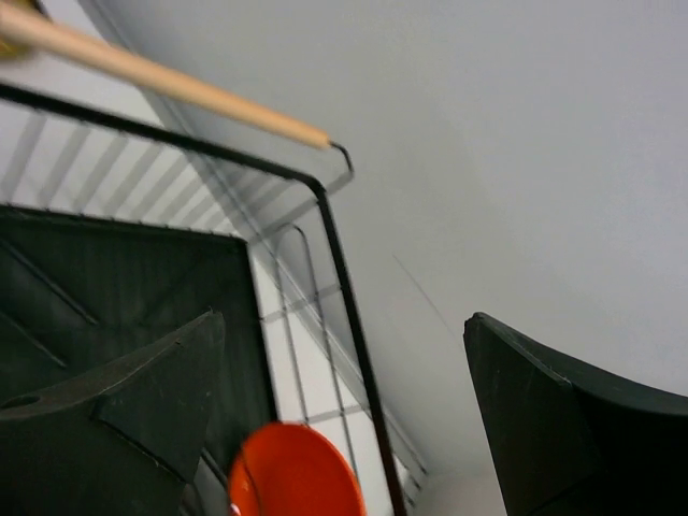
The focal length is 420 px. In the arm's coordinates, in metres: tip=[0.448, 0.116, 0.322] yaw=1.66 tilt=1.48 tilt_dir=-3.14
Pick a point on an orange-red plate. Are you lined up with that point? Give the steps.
Orange-red plate: pixel (296, 473)
Going straight down, the gripper lands at: (67, 452)
Error right in the picture ≈ 0.174 m
Error up in the picture ≈ -0.010 m
Picture right, in the arm's axes = (cos(yaw), sin(yaw)) = (cos(1.66), sin(1.66)) = (-0.089, 0.996)
Picture up, in the arm's axes = (-sin(yaw), cos(yaw)) = (-0.996, -0.089)
Move = error right × picture right + error up × picture up = 0.174 × (-0.089, 0.996) + (-0.010) × (-0.996, -0.089) = (-0.006, 0.174) m
Goal = tip + move = (0.448, 0.116) + (-0.006, 0.174) = (0.442, 0.290) m
Distance to move = √((-0.006)² + 0.174²) = 0.174 m
Lined up (within 0.02 m)? 0.174 ≥ 0.02, so no
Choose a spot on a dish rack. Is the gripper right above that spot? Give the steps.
Dish rack: pixel (323, 215)
Going straight down, the gripper lands at: (67, 452)
Error right in the picture ≈ 0.120 m
Error up in the picture ≈ 0.218 m
Picture right, in the arm's axes = (cos(yaw), sin(yaw)) = (cos(1.66), sin(1.66)) = (-0.089, 0.996)
Picture up, in the arm's axes = (-sin(yaw), cos(yaw)) = (-0.996, -0.089)
Move = error right × picture right + error up × picture up = 0.120 × (-0.089, 0.996) + 0.218 × (-0.996, -0.089) = (-0.228, 0.100) m
Goal = tip + move = (0.448, 0.116) + (-0.228, 0.100) = (0.220, 0.216) m
Distance to move = √((-0.228)² + 0.100²) = 0.249 m
Lined up (within 0.02 m)? 0.249 ≥ 0.02, so no
